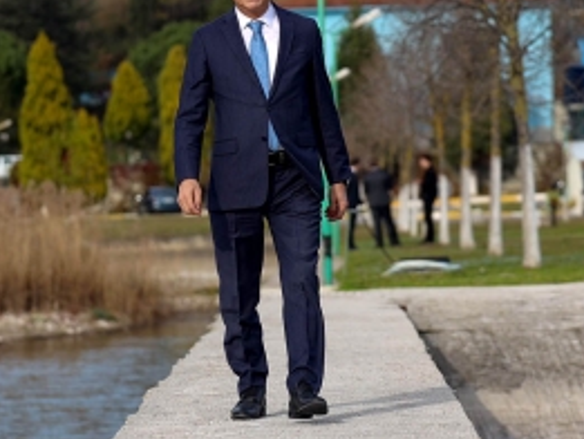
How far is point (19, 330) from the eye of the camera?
33.9m

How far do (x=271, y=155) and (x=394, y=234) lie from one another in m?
32.9

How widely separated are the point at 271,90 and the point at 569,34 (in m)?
27.8

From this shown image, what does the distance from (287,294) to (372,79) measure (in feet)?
172

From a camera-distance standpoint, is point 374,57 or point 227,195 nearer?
point 227,195

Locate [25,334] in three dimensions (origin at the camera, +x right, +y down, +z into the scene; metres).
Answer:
(-3.89, 1.68, 33.81)

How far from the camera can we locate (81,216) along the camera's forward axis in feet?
115

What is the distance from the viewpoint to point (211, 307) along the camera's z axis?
38.8m

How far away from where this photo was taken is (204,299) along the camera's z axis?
39834mm

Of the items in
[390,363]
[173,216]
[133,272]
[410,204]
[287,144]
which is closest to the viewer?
[287,144]

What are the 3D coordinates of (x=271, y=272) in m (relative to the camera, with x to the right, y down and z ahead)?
(-0.37, 0.97, 42.79)

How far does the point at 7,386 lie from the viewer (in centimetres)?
2711

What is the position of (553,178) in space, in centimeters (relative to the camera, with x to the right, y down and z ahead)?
(768, -121, 6780)

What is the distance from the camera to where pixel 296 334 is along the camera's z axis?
35.8 feet

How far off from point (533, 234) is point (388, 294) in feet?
28.3

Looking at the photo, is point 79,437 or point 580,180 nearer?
point 79,437

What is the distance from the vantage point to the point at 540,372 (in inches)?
682

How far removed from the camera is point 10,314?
34522 mm

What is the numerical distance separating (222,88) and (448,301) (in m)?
8.95

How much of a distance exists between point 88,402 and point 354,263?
1283 centimetres

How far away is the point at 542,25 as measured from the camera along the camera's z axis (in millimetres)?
38737

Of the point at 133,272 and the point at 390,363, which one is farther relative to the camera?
the point at 133,272

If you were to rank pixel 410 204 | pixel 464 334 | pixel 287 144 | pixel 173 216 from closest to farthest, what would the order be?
pixel 287 144 < pixel 464 334 < pixel 410 204 < pixel 173 216
